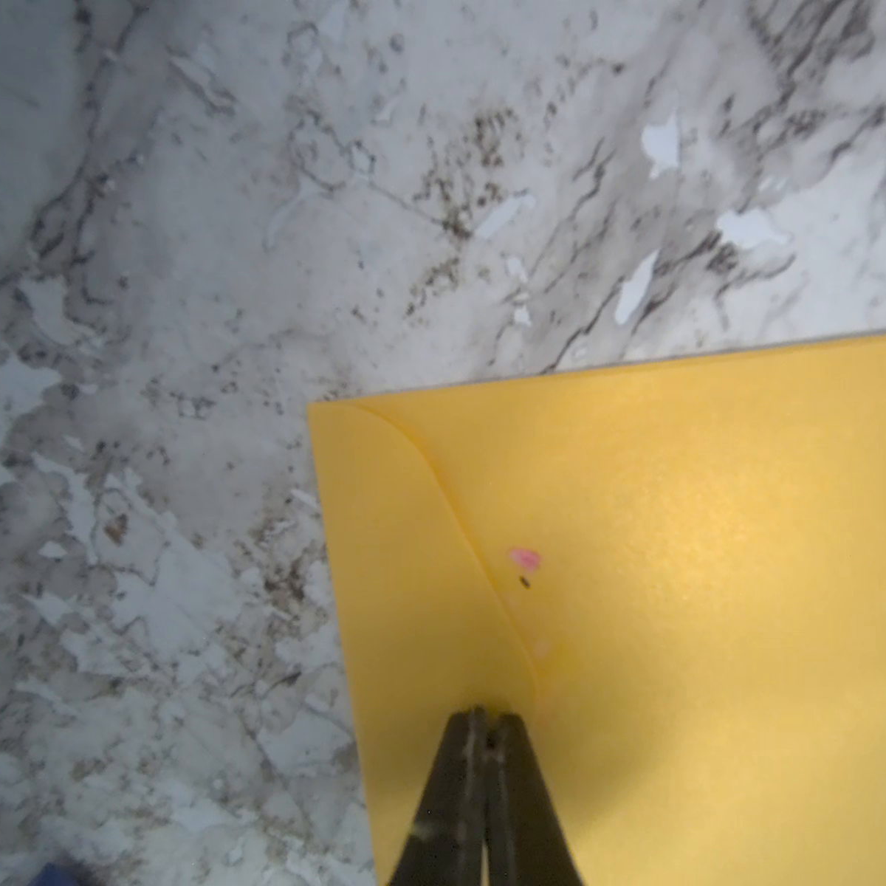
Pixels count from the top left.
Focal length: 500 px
Input: Under 0.021 m from my fingertips to the yellow envelope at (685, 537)?
a. No
b. Yes
Output: a
